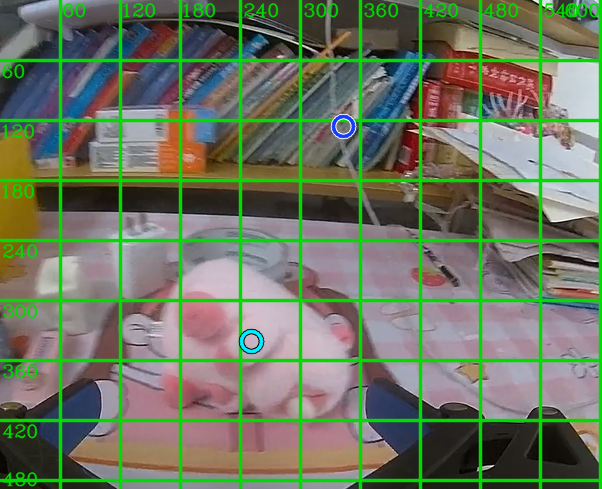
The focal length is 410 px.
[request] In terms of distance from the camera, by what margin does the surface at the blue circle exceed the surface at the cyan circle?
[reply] 0.368 m
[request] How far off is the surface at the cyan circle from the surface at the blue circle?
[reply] 0.432 m
